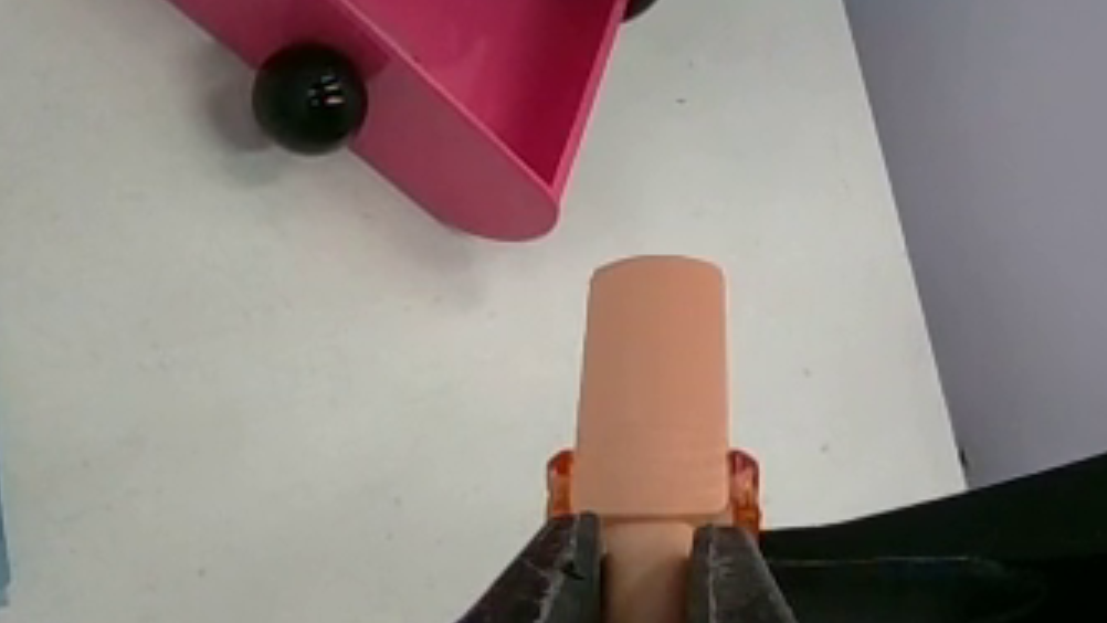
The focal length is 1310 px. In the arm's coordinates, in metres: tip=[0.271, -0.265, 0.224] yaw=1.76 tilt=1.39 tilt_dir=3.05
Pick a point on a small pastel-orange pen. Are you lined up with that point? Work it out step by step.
Small pastel-orange pen: at (647, 452)
Going straight down, the gripper lands at: (638, 554)
Offset right in the image ≈ 0.006 m
Offset up in the image ≈ 0.014 m
Image right, in the arm's axes = (cos(yaw), sin(yaw)) = (cos(1.76), sin(1.76)) = (-0.188, 0.982)
Image up, in the arm's axes = (-sin(yaw), cos(yaw)) = (-0.982, -0.188)
Move = offset right × image right + offset up × image up = 0.006 × (-0.188, 0.982) + 0.014 × (-0.982, -0.188) = (-0.015, 0.003) m
Target = tip + move = (0.271, -0.265) + (-0.015, 0.003) = (0.256, -0.262) m
Distance to move = √((-0.015)² + 0.003²) = 0.015 m
Lined up (within 0.02 m)? 0.015 < 0.02, so yes
